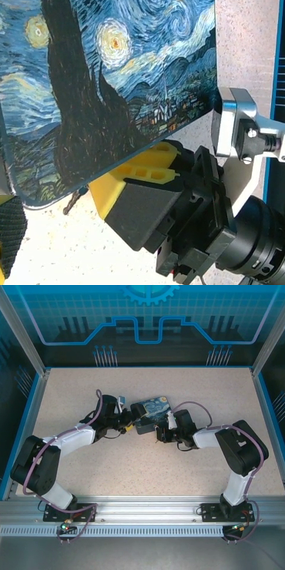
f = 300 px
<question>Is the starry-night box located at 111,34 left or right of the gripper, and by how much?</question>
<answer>left: 2.8 cm</answer>
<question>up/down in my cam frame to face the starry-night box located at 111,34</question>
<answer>up</answer>
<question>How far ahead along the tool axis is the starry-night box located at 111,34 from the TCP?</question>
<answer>7.3 cm</answer>
